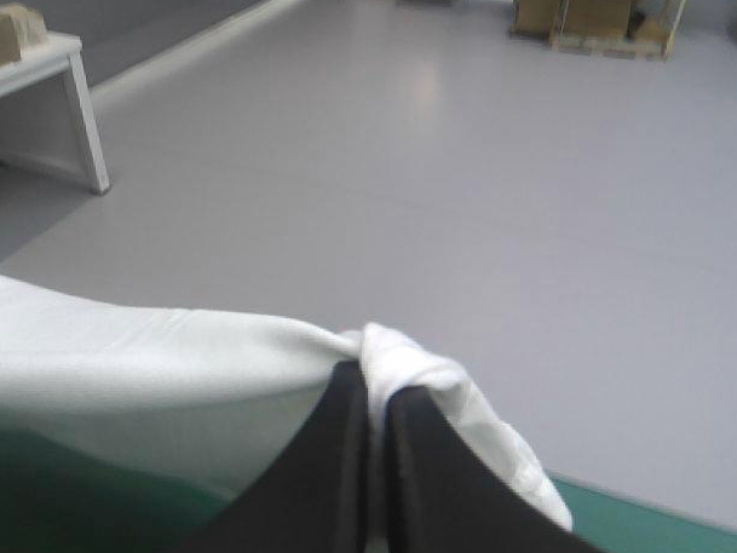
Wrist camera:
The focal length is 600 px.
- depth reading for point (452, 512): 0.07 metres.
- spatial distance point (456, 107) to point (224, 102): 1.15 metres.
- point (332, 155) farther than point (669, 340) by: 0.86 metres.
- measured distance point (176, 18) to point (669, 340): 3.41 metres.
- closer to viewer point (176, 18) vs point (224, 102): Point (224, 102).
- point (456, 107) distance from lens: 2.96 metres.
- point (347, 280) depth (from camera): 1.81 metres.
